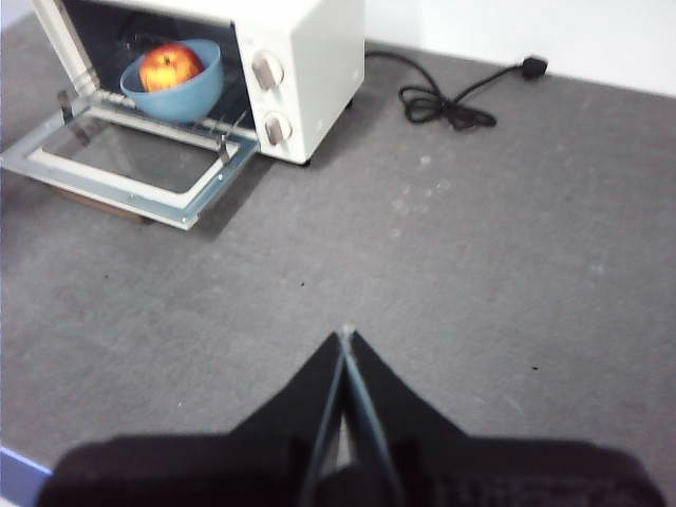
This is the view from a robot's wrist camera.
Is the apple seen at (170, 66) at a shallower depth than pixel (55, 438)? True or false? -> False.
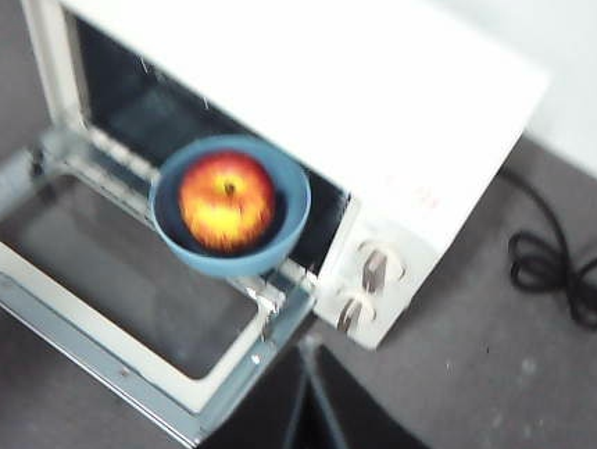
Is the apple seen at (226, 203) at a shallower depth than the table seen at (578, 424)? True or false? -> True.
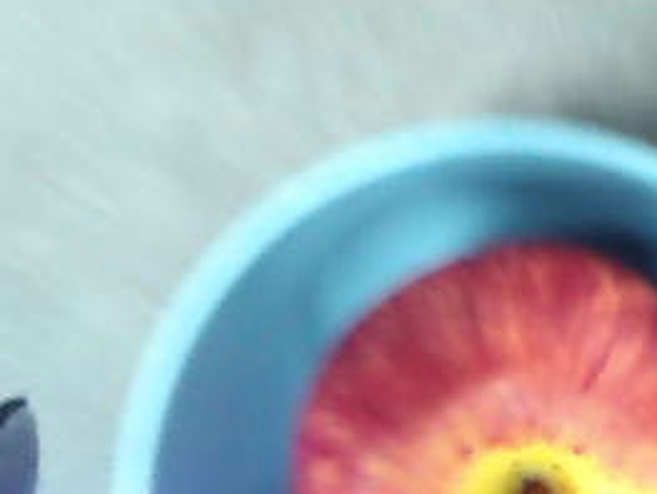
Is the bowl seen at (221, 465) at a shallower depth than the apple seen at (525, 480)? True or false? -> False.
